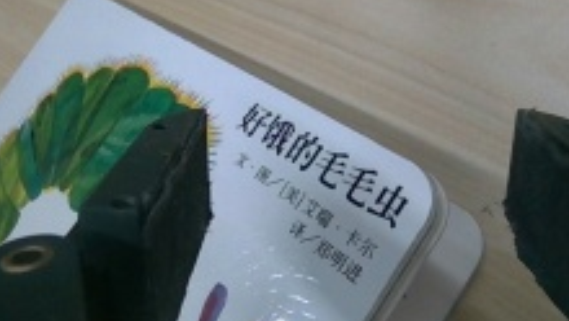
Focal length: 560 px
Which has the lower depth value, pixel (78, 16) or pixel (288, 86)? pixel (288, 86)
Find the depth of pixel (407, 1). 17.6 cm
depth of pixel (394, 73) 17.2 cm
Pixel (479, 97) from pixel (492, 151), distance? 1.6 cm
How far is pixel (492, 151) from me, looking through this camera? 15.3 cm
